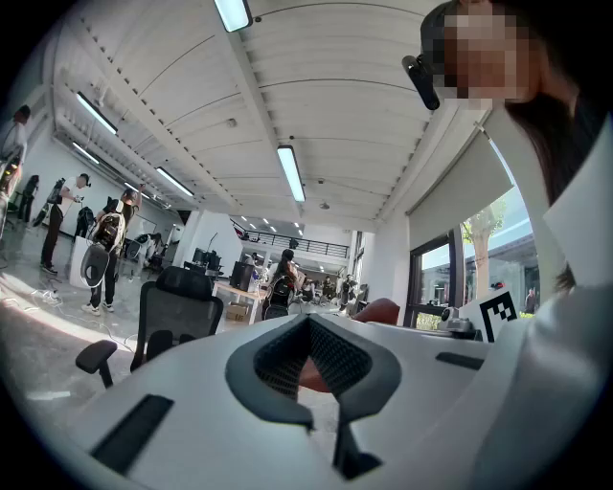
- Let me know the depth of pixel (235, 309).
- 2.94 meters.
- how much deeper in the frame is pixel (191, 146) than pixel (248, 118)
- 0.51 meters.
- How far is pixel (191, 146) away from pixel (430, 211)?
- 4.30 meters.
